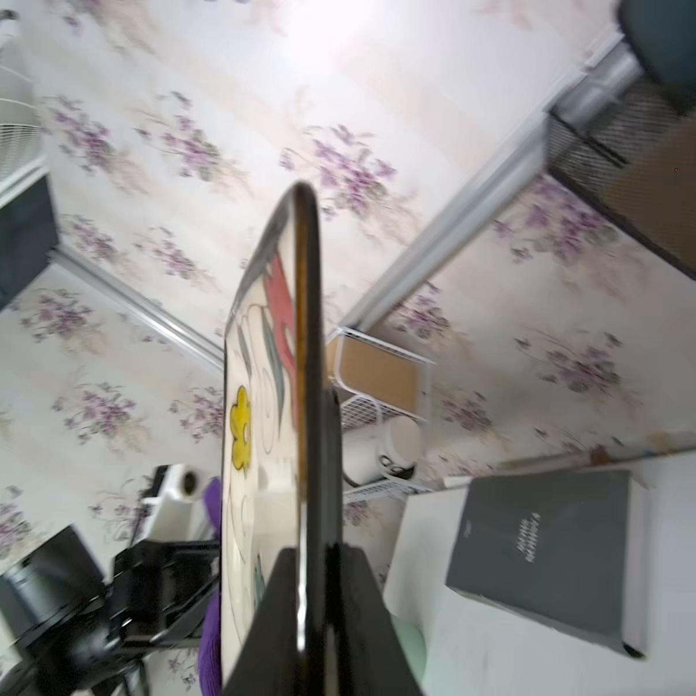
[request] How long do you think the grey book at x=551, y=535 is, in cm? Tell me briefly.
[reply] Tip to tip, the grey book at x=551, y=535 measures about 26.6 cm.
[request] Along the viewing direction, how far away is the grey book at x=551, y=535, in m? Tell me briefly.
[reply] From the viewpoint of this photo, the grey book at x=551, y=535 is 0.503 m away.
